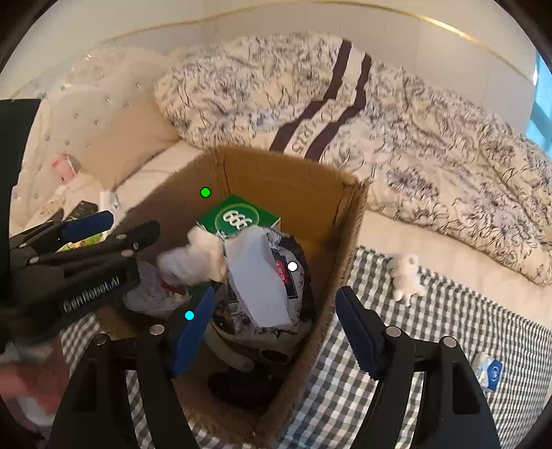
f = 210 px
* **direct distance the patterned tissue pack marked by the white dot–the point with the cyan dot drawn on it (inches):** 5
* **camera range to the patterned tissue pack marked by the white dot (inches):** 8
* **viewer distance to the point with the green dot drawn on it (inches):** 12
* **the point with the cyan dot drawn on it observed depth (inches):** 3
